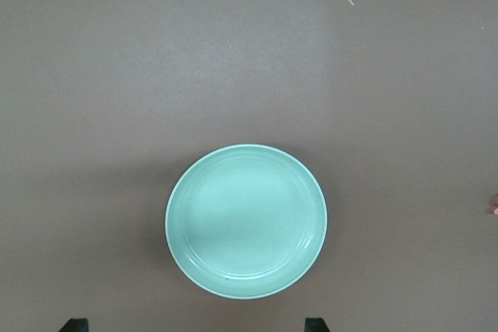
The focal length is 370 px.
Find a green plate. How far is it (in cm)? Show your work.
Position in the image: (247, 220)
Endpoints: (165, 221), (326, 221)
Apparent size = 326 - 165 = 161 px
True size ≈ 19.7 cm
Depth = focal length × true size / apparent size = 370 × 19.7 / 161 = 45.3 cm
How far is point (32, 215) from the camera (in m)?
0.46
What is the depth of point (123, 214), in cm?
46.7
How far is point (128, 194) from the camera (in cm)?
46.2
